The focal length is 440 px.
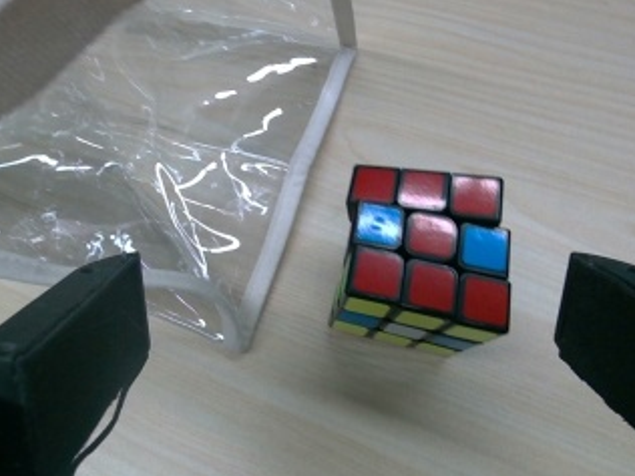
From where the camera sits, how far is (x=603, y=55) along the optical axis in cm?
27.5

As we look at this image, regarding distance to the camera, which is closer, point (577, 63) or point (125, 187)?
point (125, 187)

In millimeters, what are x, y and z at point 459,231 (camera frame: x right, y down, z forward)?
(51, -2, 157)

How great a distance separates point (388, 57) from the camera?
0.277m

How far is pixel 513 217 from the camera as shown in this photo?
22.6cm

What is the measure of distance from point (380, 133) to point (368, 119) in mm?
12

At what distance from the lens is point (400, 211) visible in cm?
15.9

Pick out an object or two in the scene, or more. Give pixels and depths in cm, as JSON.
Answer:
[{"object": "cube", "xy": [425, 260], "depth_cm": 15.3}]

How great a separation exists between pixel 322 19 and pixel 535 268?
207 millimetres

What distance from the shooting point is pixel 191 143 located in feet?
0.818

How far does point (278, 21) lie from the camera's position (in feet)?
0.956

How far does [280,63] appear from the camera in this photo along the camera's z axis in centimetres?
27.4

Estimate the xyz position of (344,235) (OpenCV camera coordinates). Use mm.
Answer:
(14, -1, 223)

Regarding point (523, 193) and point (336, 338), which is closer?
point (336, 338)

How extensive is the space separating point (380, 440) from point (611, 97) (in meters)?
0.238

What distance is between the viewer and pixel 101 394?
0.234 feet

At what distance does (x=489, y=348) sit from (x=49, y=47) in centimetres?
32.2

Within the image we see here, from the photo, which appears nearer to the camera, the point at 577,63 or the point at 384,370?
the point at 384,370
